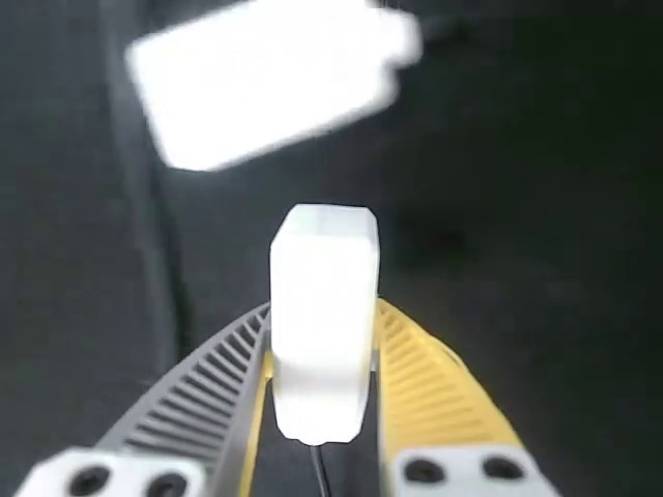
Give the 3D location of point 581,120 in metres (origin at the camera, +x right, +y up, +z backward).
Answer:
(0.065, 0.031, -0.118)

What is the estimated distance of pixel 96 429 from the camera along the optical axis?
0.539ft

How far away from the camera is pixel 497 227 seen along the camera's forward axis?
0.419ft

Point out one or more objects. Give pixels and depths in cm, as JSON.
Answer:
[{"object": "white two-prong plug", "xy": [323, 331], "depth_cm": 10.3}, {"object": "white outlet socket", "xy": [270, 84], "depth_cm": 10.6}]

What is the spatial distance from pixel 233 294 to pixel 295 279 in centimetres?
5.0

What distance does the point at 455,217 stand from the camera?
0.128m

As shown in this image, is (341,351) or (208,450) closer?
(208,450)

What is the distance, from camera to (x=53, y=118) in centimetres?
13.3

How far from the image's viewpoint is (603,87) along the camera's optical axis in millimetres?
115

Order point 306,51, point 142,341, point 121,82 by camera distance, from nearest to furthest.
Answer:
point 306,51, point 121,82, point 142,341

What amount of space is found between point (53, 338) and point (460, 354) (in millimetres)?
130

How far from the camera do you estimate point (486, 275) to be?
5.21 inches

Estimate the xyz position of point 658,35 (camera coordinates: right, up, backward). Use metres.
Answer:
(0.080, 0.049, -0.110)

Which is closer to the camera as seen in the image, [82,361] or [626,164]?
[626,164]

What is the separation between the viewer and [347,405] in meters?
0.110

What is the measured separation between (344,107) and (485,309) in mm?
70

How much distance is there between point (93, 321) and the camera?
15.1 cm

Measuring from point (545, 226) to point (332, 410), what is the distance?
74 millimetres
